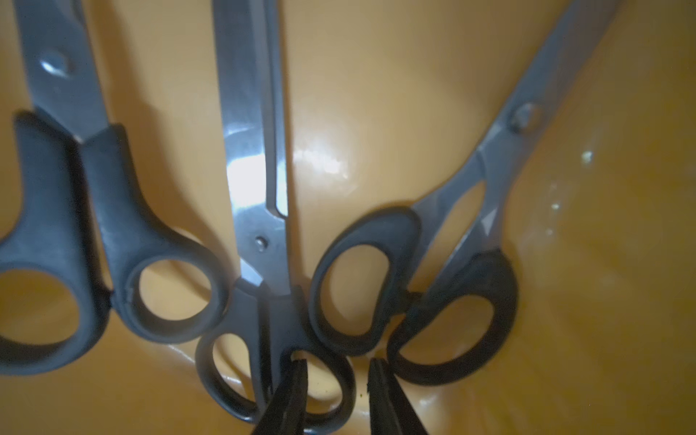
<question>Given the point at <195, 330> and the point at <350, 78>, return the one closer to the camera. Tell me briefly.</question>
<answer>The point at <350, 78> is closer to the camera.</answer>
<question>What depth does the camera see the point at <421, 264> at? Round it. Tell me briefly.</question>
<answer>9 cm, roughly.</answer>
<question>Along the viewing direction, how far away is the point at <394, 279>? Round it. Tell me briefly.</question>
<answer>That's 9 cm.</answer>
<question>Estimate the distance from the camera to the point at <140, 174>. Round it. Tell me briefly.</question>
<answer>Maybe 8 cm.</answer>
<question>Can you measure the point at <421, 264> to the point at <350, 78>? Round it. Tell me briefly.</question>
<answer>About 6 cm.</answer>
